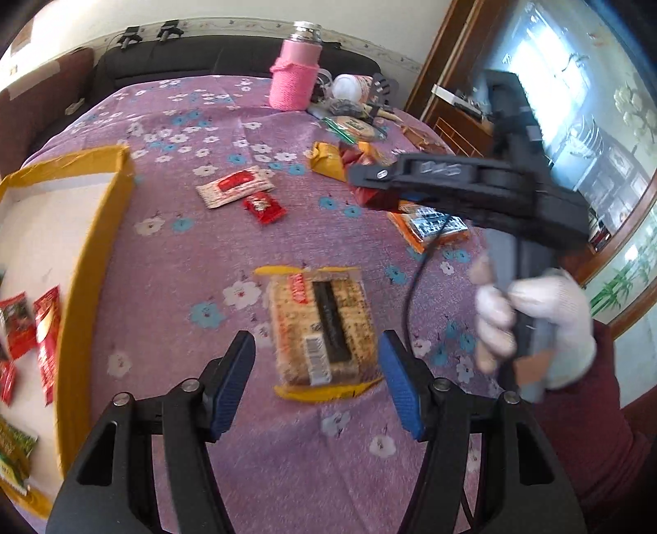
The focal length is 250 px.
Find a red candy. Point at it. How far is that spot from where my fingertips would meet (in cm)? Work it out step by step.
Where the fingertips would meet: at (315, 335), depth ~ 13.1 cm
Red candy: at (261, 203), depth ~ 21.4 cm
Ahead = object depth - fingertip depth = 21.4 - 13.1 = 8.3 cm
Right of the fingertips ~ -4.8 cm
Down from the fingertips ~ -9.3 cm
Total distance = sqrt(ahead**2 + right**2 + down**2) = sqrt(8.3**2 + (-4.8)**2 + (-9.3)**2) = 13.4 cm
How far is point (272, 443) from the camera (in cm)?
11.8
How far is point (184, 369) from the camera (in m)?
0.131
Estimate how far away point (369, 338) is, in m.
0.160
